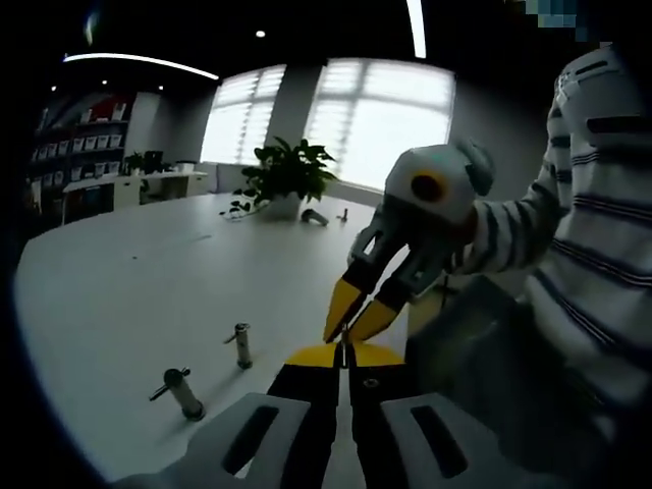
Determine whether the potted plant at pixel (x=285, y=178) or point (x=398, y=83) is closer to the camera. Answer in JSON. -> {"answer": "potted plant at pixel (x=285, y=178)"}
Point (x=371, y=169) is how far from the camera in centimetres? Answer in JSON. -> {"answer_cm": 240}
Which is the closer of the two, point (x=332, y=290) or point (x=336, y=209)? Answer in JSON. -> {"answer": "point (x=332, y=290)"}
